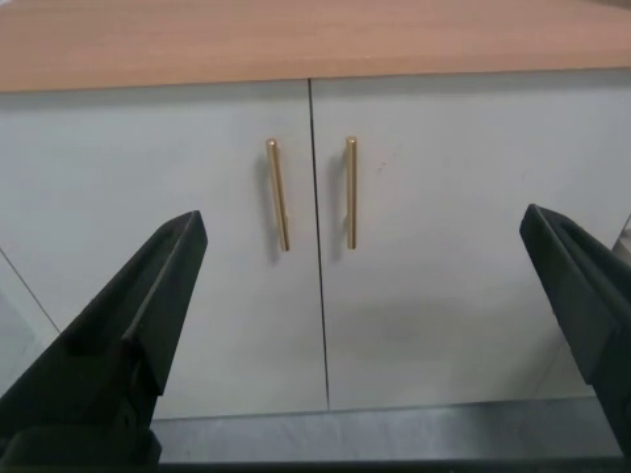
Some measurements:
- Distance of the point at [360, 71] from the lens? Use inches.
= 13.9
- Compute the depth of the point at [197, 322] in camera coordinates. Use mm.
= 573
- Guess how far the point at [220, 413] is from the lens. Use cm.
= 74.1
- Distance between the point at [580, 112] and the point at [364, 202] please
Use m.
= 0.221
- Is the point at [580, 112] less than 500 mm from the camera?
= Yes
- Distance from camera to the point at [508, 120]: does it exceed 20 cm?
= Yes
